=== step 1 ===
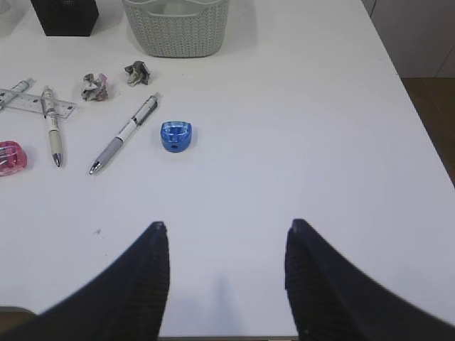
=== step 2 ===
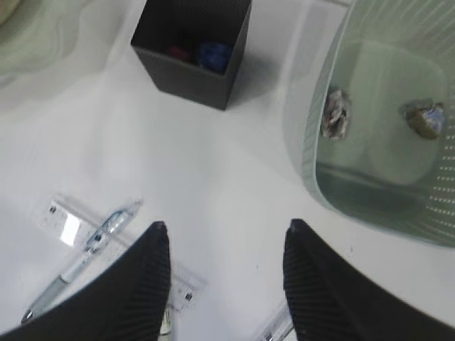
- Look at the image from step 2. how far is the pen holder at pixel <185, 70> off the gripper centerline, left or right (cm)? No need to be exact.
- Left by 3 cm
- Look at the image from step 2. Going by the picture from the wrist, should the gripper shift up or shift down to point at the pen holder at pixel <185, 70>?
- Up
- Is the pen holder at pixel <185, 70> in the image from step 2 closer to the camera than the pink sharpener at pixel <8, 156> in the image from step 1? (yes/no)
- Yes
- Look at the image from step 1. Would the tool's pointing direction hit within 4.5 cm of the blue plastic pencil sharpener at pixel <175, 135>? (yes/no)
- No
